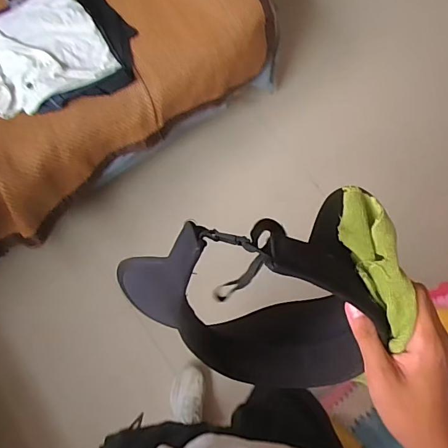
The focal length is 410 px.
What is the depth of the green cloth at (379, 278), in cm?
34.5
